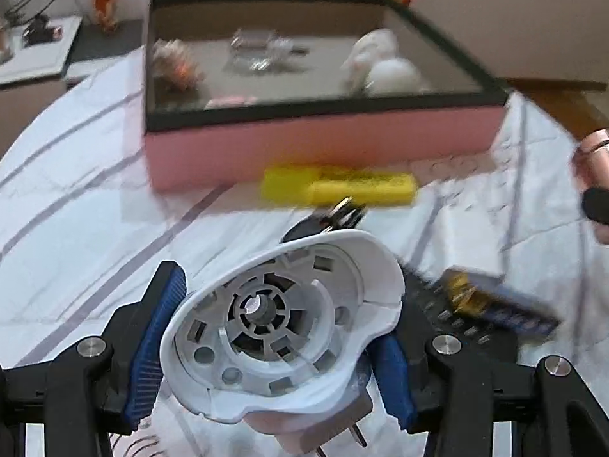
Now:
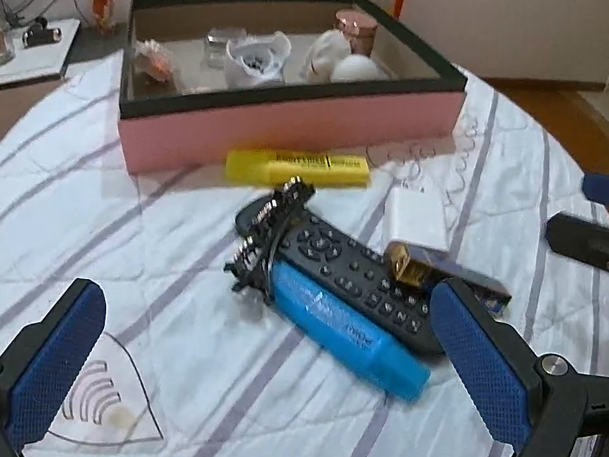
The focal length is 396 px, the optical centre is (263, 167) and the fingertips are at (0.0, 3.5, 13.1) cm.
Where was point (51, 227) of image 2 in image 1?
[70, 256]
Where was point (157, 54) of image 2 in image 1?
[180, 57]
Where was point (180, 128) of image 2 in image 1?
[212, 144]
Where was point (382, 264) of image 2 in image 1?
[439, 292]
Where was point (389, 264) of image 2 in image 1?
[447, 292]
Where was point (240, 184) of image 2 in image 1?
[280, 205]
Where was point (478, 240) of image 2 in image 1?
[525, 260]
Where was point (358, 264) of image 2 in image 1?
[417, 293]
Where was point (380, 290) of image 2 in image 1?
[440, 321]
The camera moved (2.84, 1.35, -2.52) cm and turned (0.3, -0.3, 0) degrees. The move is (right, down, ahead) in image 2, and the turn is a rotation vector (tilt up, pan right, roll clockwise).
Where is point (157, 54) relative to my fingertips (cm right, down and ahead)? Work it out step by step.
Same point in image 1: (180, 57)
Lens distortion: too large to triangulate
Estimated depth ≈ 33.1 cm
Right of the camera ≈ -9.4 cm
Down from the camera ≈ -10.1 cm
Offset = (right, down, depth) - fingertips = (-9.4, -10.1, 33.1) - (0.0, 3.5, 13.1) = (-9.4, -13.6, 20.0) cm
Between the fingers? no
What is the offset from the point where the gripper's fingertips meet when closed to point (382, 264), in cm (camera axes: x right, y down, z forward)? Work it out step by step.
Same point in image 1: (439, 292)
Lens distortion: too large to triangulate
Estimated depth ≈ 21.6 cm
Right of the camera ≈ 6.9 cm
Down from the camera ≈ 5.5 cm
Offset = (right, down, depth) - fingertips = (6.9, 5.5, 21.6) - (0.0, 3.5, 13.1) = (6.9, 2.0, 8.5) cm
Between the fingers? no
